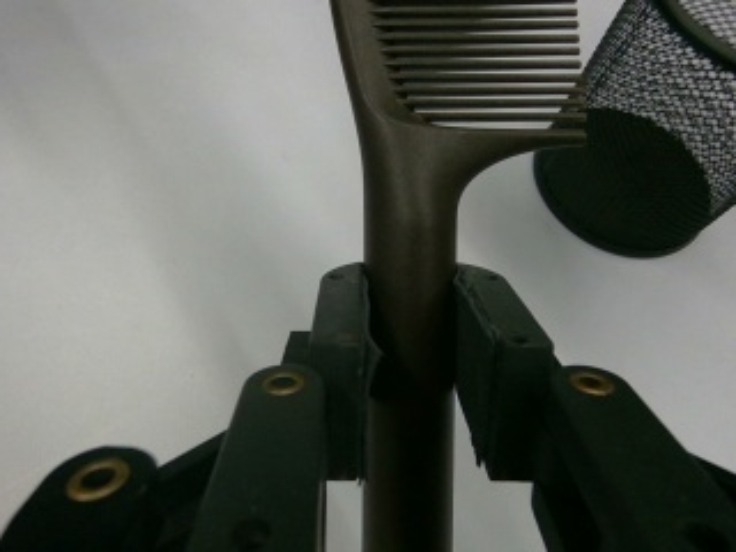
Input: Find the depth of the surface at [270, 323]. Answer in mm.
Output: 191 millimeters
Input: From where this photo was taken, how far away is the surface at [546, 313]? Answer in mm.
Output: 203 millimeters
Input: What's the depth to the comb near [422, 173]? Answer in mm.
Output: 81 millimeters
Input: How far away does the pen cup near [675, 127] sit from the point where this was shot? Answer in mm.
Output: 160 millimeters
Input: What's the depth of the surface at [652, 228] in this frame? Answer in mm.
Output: 203 millimeters
